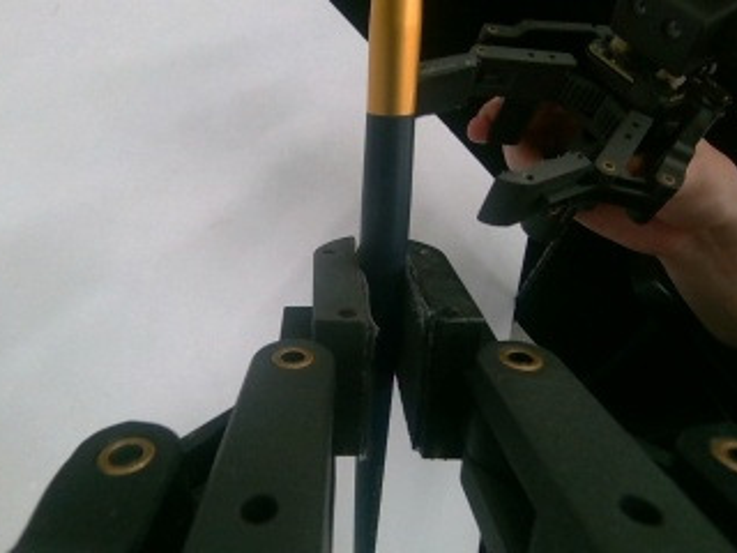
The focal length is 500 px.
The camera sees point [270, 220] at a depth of 11 in.
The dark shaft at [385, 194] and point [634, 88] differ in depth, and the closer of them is the dark shaft at [385, 194].
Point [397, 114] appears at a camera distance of 3 in.
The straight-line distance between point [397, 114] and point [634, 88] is 7 in.
